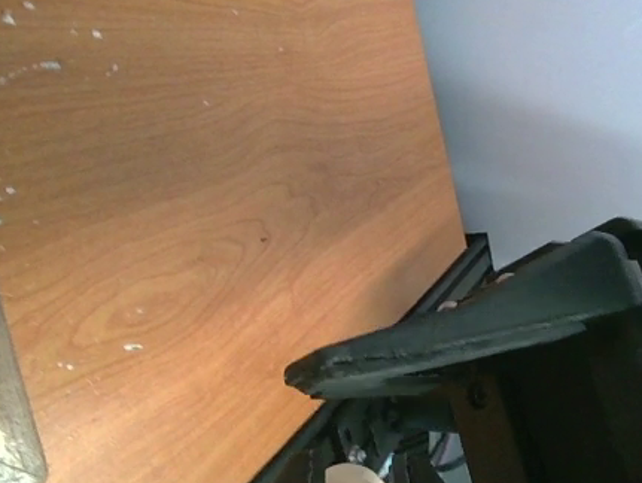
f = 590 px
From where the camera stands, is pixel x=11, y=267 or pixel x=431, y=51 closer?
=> Pixel x=11, y=267.
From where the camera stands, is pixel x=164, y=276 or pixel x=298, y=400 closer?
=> Pixel x=164, y=276.
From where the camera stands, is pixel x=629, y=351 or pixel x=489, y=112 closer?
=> Pixel x=629, y=351.
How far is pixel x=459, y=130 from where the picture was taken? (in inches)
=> Approx. 28.6 inches.
